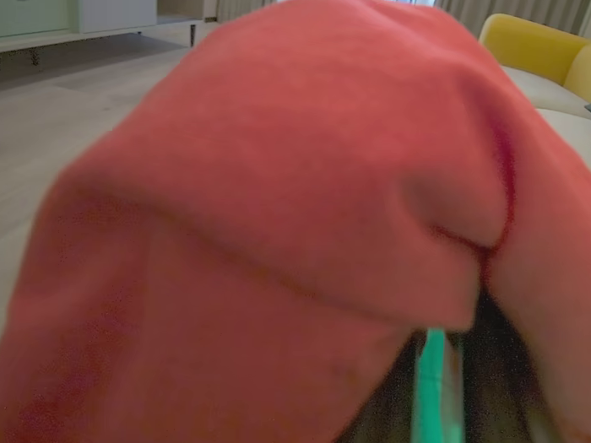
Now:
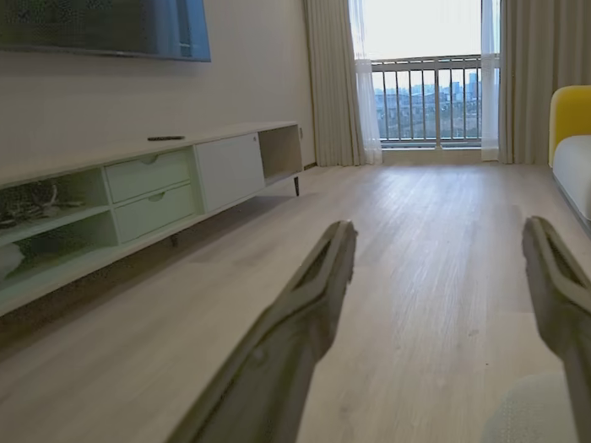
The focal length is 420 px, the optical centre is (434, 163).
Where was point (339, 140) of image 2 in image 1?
[249, 1]
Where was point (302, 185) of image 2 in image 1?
[199, 36]
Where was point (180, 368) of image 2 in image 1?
[41, 188]
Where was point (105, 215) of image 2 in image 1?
out of view
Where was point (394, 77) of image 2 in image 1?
out of view
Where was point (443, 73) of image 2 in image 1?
out of view
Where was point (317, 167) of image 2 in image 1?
[218, 23]
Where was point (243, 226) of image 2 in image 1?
[124, 62]
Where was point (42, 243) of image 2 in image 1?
out of view
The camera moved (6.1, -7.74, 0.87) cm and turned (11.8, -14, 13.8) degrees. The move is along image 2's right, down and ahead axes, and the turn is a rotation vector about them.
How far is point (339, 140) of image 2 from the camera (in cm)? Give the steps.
Same point in image 1: (249, 1)
Lens distortion: small
Corrected for the turn = (249, 1) rotated by (-11.8, 14, -13.8) degrees = (347, 133)
Shift in x = 347 - 339 = 8 px, too small to triangulate
Estimated depth ~ 371.7 cm
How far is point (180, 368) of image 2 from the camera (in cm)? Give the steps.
Same point in image 1: (41, 188)
Lens distortion: too large to triangulate
Estimated depth ~ 108.0 cm
